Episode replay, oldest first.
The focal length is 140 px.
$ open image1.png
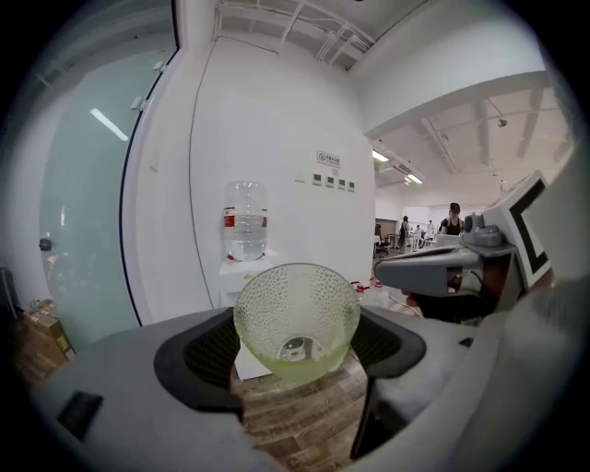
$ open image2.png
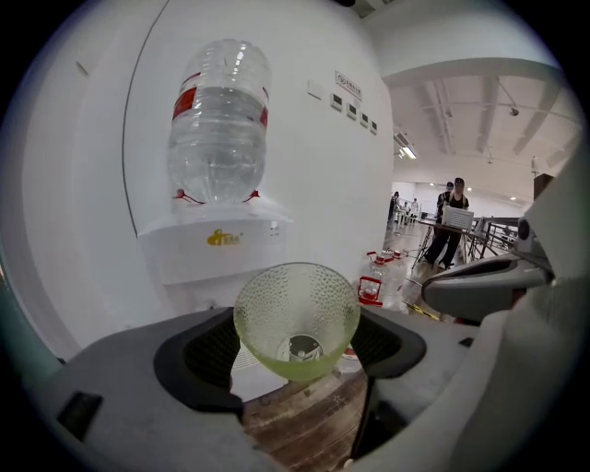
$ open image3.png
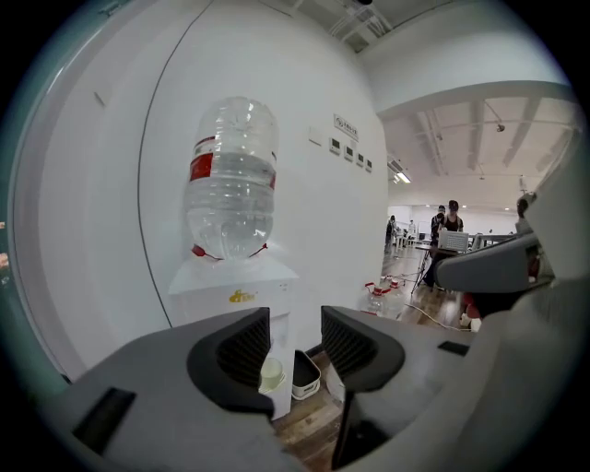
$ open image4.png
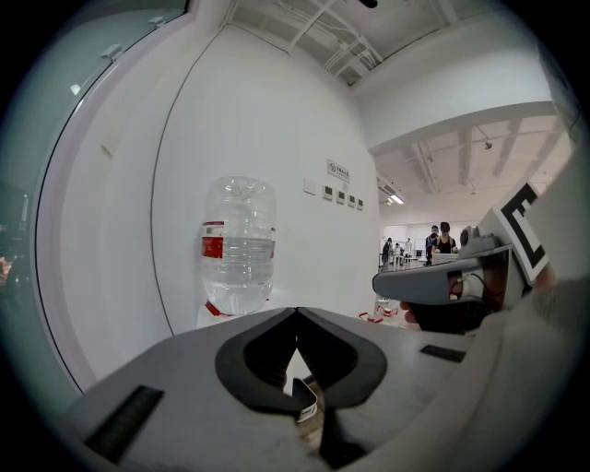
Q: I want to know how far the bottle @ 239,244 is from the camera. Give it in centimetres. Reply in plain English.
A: The z-distance from the camera to the bottle @ 239,244 is 37.2 cm.
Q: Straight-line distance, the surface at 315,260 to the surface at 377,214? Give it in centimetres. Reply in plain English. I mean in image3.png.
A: The straight-line distance between the surface at 315,260 and the surface at 377,214 is 79.3 cm.
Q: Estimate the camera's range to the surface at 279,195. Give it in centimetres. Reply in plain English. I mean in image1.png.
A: From where the picture was taken, the surface at 279,195 is about 100.6 cm away.
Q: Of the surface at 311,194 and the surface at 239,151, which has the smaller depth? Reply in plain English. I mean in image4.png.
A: Comparing the surface at 311,194 and the surface at 239,151, the smaller distance from the camera belongs to the surface at 239,151.
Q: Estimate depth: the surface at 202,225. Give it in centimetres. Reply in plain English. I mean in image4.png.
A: Measured from the camera, the surface at 202,225 is 49.5 cm away.
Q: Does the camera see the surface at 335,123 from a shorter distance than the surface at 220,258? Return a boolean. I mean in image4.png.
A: False
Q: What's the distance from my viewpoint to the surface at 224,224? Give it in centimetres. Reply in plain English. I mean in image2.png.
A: The camera sees the surface at 224,224 at a depth of 22.4 cm.
